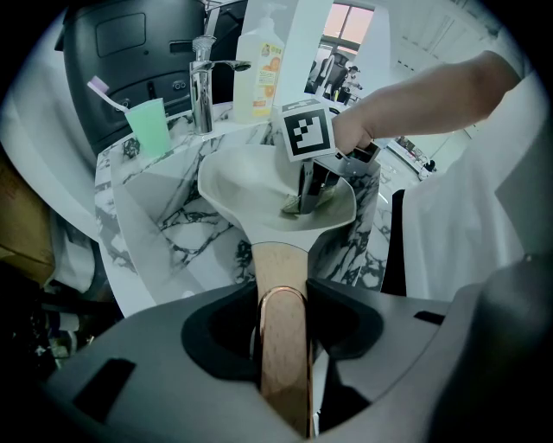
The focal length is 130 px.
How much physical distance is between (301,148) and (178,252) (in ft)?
0.963

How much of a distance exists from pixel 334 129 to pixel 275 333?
0.780 feet

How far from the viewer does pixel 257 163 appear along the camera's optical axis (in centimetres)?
34.4

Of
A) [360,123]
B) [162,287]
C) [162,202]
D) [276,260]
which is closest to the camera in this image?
[276,260]

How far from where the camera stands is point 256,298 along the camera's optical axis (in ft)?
0.285

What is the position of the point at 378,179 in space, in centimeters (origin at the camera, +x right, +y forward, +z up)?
(18.9, 20.4, 7.4)

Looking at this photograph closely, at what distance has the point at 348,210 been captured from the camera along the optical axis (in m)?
0.223

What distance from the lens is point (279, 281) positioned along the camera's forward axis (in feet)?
0.319

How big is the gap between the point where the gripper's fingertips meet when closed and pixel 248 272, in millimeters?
149

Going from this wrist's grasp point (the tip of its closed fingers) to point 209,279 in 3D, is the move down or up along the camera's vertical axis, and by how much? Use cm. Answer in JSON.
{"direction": "down", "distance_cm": 5.9}

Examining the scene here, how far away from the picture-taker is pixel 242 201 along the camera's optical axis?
1.000 ft

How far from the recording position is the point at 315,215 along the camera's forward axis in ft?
0.958

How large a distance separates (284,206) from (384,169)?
247 millimetres

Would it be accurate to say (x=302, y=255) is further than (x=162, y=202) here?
No

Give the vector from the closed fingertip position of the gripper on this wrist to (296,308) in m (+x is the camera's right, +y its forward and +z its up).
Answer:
(0.005, -0.030, -0.009)

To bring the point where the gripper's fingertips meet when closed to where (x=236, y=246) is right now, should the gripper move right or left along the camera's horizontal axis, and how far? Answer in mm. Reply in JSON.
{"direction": "left", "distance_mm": 93}

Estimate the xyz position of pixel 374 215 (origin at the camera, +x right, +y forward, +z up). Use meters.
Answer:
(0.121, 0.142, 0.004)

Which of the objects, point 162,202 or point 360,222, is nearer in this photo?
point 360,222

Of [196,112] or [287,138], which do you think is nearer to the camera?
[287,138]

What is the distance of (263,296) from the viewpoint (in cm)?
8.4

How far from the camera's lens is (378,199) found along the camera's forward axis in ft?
0.535

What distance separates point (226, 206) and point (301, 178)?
6.65 inches

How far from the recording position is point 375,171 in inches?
10.14

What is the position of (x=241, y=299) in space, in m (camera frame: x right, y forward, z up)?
(-0.021, 0.067, -0.047)

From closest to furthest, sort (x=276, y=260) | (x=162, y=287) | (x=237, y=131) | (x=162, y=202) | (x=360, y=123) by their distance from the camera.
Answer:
(x=276, y=260) < (x=360, y=123) < (x=162, y=287) < (x=162, y=202) < (x=237, y=131)

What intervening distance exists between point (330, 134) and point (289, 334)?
0.678ft

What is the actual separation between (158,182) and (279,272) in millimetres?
273
